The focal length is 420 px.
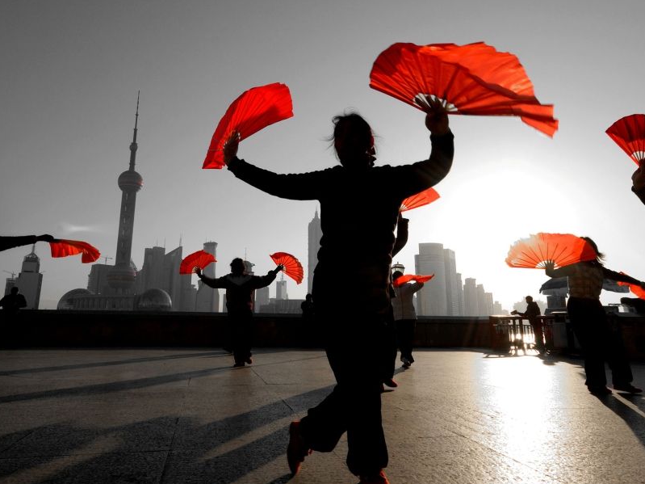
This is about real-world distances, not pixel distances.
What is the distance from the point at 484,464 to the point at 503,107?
6.01 ft

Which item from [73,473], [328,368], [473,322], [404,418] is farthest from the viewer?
[473,322]

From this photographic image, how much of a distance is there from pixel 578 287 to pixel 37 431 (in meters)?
5.93

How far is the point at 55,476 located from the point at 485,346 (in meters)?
16.3

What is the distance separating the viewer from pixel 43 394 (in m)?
4.37

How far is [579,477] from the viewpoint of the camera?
6.73 ft

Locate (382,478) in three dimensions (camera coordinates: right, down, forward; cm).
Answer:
(25, 97, 172)

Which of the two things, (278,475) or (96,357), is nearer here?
(278,475)

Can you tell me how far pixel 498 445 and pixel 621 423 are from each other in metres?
1.48

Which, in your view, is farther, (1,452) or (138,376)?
(138,376)

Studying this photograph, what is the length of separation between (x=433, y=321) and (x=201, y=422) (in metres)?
13.6

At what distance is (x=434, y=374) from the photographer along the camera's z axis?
6.68 metres

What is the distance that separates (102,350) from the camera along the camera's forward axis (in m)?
11.4

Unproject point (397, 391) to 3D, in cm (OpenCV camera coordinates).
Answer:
(89, 177, 493)

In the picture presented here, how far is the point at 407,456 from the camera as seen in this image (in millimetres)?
2340

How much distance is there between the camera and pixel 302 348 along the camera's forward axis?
44.6 ft

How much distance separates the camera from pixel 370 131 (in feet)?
7.47

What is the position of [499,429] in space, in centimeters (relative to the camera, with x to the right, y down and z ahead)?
(128, 136, 303)

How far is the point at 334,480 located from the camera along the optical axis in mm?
2045

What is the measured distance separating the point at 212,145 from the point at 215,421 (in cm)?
207

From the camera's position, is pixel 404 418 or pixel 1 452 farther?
pixel 404 418

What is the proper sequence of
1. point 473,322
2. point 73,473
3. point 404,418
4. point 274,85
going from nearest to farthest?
point 73,473, point 274,85, point 404,418, point 473,322

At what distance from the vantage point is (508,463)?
2235 mm
